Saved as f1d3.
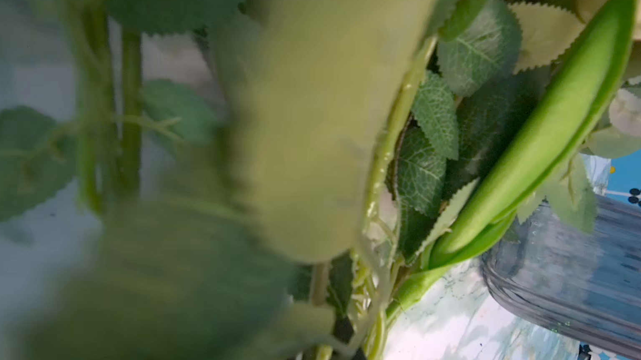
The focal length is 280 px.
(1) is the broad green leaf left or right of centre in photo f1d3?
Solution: right
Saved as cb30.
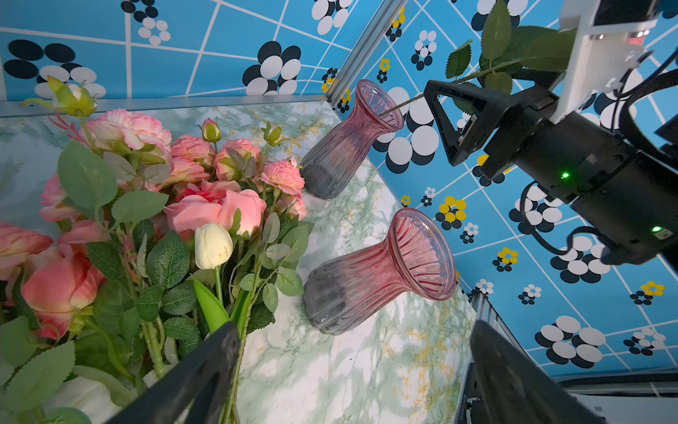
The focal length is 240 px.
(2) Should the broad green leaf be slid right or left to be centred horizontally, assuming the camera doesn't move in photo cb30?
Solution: right
